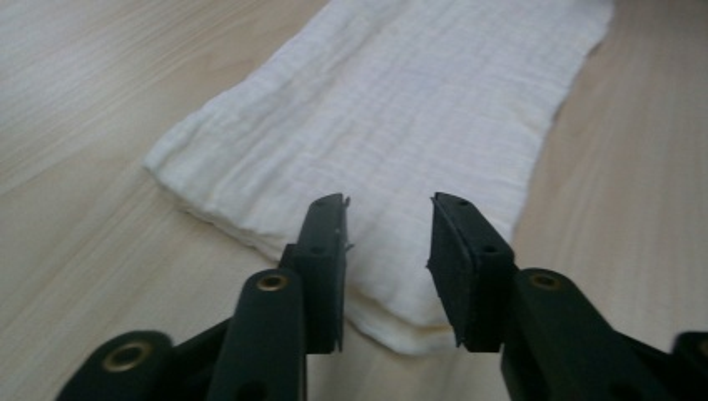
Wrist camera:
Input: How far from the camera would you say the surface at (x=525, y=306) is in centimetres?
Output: 6.4 cm
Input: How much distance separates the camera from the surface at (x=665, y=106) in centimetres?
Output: 21.2 cm
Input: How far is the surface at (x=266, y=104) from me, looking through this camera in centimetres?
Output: 17.8 cm
